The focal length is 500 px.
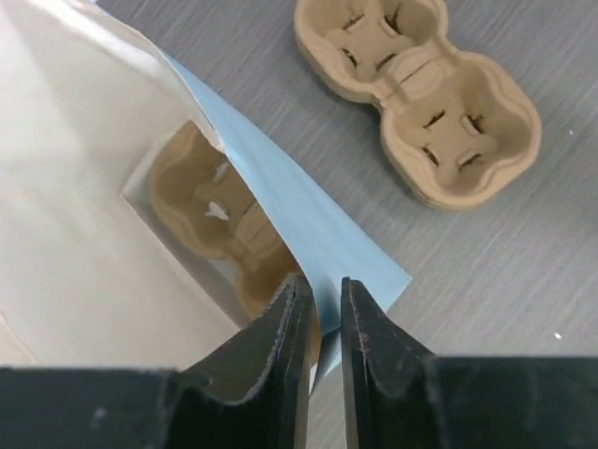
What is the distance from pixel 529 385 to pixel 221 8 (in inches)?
18.98

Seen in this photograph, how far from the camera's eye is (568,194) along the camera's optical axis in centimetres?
40.6

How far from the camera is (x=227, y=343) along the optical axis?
9.2cm

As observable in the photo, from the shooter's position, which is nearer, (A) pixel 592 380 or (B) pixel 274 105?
(A) pixel 592 380

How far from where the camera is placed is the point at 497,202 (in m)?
0.414

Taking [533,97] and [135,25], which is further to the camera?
[135,25]

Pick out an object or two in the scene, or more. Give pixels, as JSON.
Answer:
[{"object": "brown cup carrier", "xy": [215, 222]}]

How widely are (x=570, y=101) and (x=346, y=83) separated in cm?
20.4

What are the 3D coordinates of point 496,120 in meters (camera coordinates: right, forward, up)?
(0.154, 0.375, 0.081)

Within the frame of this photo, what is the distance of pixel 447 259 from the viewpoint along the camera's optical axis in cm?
41.7

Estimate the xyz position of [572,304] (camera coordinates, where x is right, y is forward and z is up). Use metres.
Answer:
(0.231, 0.401, -0.068)

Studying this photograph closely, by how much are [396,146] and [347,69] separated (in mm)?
76

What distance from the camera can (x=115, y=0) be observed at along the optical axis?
18.60 inches

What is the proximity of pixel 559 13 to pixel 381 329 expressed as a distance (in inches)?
17.14

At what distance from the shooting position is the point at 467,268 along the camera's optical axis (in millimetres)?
415

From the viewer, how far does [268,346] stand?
0.089 m

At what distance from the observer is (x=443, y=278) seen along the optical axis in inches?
16.42

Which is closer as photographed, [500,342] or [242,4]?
[500,342]
